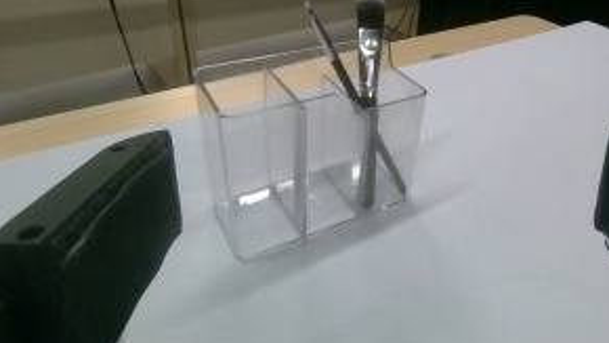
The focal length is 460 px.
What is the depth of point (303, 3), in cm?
168.8
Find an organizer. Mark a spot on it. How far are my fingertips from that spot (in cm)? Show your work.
Where the fingertips would meet: pixel (382, 148), depth ≈ 11.4 cm
Organizer: pixel (309, 154), depth ≈ 25.3 cm
Forward = object depth − fingertip depth = 25.3 − 11.4 = 13.9 cm
Right of the fingertips ≈ -2.8 cm
Down from the fingertips ≈ 1.3 cm
Straight-line distance = √(forward² + right² + down²) = √(13.9² + (-2.8)² + 1.3²) = 14.2 cm
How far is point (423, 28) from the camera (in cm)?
153.5
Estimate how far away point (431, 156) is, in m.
0.366
